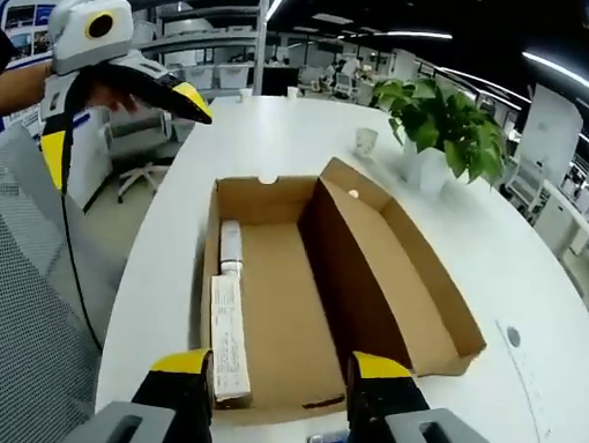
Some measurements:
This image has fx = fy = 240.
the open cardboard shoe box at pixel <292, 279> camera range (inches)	12.2
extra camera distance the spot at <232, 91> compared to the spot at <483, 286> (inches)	61.9
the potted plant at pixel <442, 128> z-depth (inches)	17.6
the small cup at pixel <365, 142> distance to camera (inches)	26.6
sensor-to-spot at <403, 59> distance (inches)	194.5
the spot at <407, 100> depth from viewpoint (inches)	19.5
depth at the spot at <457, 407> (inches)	7.0
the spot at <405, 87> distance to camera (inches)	19.7
